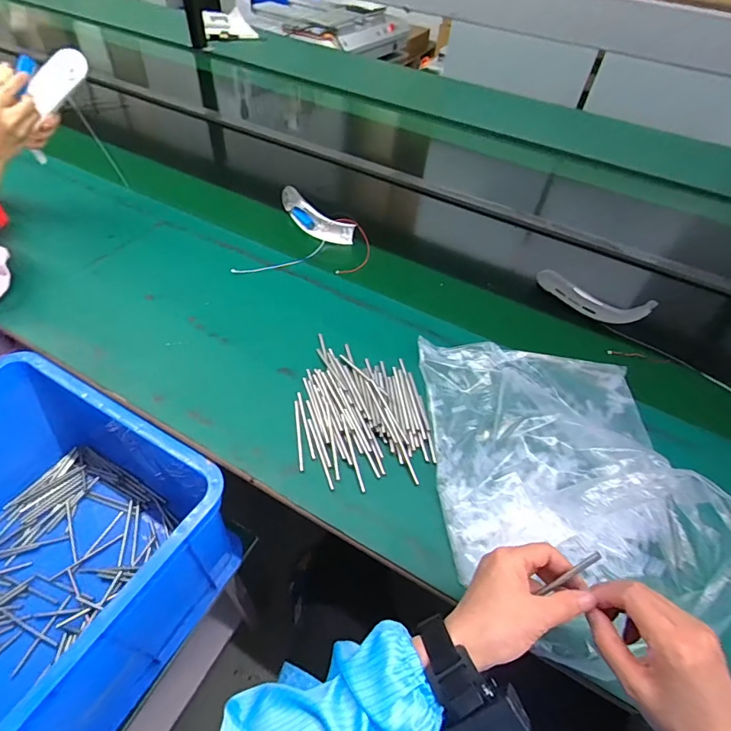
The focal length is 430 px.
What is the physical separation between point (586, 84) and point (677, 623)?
69.78 inches

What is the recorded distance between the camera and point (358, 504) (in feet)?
1.700

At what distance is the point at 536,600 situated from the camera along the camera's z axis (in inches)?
13.68

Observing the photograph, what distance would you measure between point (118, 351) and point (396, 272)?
0.506m

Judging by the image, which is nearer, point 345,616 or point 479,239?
point 345,616

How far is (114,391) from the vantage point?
0.591 metres

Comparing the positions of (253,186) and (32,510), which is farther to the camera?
(253,186)

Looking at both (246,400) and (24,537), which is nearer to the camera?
(246,400)

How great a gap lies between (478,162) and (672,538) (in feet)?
5.324

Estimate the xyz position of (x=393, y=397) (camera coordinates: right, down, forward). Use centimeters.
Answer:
(3.9, 4.6, 61.1)

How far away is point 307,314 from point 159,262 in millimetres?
302

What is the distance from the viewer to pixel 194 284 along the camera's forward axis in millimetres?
748

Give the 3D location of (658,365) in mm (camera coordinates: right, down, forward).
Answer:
(511, -1, 756)

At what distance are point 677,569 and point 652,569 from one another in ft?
0.084

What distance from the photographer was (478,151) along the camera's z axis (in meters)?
1.732

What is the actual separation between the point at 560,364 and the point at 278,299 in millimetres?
472

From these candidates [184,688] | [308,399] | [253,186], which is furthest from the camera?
[253,186]

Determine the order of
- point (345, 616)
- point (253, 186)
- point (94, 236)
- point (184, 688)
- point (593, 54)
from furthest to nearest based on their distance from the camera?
point (253, 186)
point (593, 54)
point (184, 688)
point (94, 236)
point (345, 616)

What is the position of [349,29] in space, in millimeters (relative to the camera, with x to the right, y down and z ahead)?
(-72, -1542, 1985)

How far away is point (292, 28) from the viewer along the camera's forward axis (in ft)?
6.219

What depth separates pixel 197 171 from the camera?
205.7cm

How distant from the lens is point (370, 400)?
0.598 meters

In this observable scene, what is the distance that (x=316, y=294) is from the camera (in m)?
0.753
